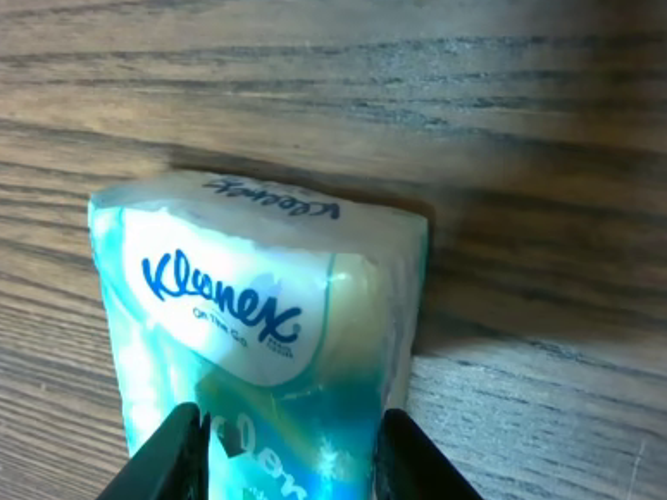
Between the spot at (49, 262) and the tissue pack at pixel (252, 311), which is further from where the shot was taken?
The spot at (49, 262).

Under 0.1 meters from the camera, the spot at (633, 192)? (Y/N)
Y.

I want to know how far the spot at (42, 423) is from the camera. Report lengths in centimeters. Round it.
16 centimeters.

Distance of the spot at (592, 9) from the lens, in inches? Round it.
3 inches.

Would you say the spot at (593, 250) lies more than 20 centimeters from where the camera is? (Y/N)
N.

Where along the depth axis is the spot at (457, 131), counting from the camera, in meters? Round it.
0.09 meters.

